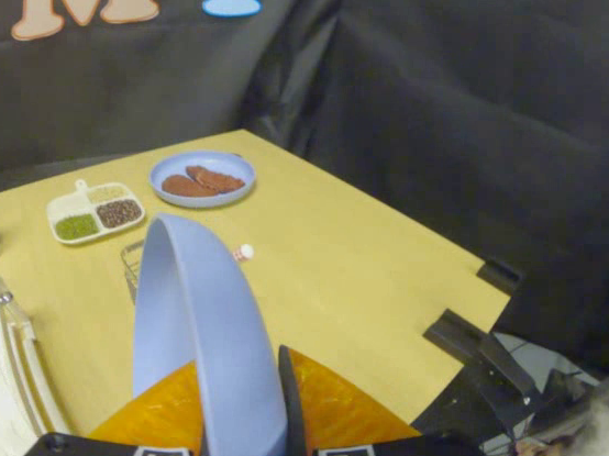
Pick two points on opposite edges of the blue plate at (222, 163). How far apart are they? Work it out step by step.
Physical span ≈ 21.8 cm
Edge pixels: (150, 179), (255, 179)
Apparent span = 255 − 150 = 105 px
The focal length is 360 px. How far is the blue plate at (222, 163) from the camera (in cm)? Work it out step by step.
Distance from the camera = focal length × physical span ÷ apparent span = 360 × 21.8 ÷ 105 = 74.7 cm
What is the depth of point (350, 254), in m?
0.557
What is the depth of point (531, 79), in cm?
65.2
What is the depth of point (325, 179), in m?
0.767
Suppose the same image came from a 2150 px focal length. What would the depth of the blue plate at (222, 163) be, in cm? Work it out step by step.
Distance from the camera = focal length × physical span ÷ apparent span = 2150 × 21.8 ÷ 105 = 446.4 cm
